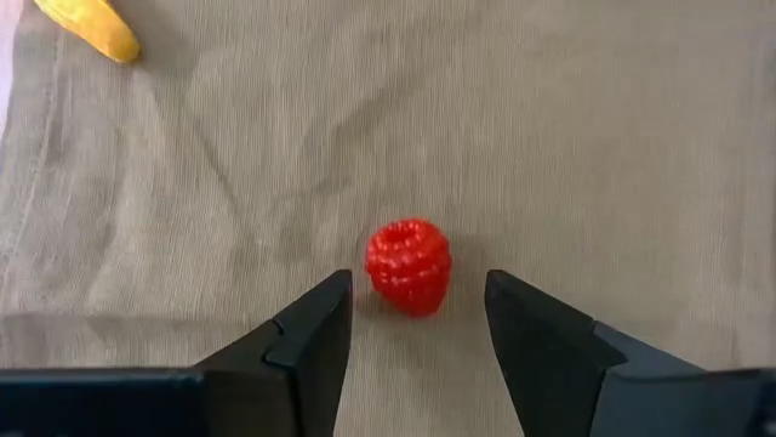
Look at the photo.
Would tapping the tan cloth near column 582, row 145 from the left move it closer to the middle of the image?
no

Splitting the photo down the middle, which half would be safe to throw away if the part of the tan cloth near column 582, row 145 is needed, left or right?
left

